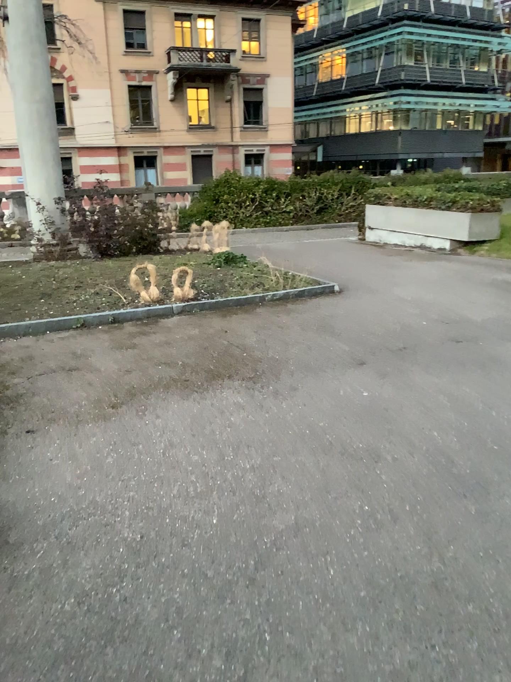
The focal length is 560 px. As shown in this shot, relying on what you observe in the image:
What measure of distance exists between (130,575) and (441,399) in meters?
2.06

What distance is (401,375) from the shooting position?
366cm

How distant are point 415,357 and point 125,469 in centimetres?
219

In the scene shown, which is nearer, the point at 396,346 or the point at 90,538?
the point at 90,538

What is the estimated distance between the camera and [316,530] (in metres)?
2.23

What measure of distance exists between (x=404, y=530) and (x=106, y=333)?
3.25 metres

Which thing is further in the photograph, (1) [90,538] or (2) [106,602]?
(1) [90,538]

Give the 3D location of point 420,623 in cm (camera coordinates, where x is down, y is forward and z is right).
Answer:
(91, 177, 52)

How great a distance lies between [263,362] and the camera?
13.1ft

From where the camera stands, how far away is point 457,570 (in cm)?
199

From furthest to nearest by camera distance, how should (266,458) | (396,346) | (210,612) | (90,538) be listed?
(396,346), (266,458), (90,538), (210,612)

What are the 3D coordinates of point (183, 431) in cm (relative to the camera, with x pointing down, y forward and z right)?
(53, 307, -38)

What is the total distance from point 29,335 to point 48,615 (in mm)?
3270

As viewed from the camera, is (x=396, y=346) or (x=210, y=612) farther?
(x=396, y=346)

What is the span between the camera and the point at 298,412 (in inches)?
127

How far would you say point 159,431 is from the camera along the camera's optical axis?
308 cm

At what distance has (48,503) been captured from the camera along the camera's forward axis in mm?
2473

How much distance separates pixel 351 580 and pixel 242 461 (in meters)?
0.92

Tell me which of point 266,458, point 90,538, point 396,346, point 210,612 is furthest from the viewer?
point 396,346

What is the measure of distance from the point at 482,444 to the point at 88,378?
250 cm

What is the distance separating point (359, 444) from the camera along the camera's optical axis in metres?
2.85

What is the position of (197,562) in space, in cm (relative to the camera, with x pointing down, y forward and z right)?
(84, 209, -21)

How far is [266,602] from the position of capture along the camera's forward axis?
6.19ft
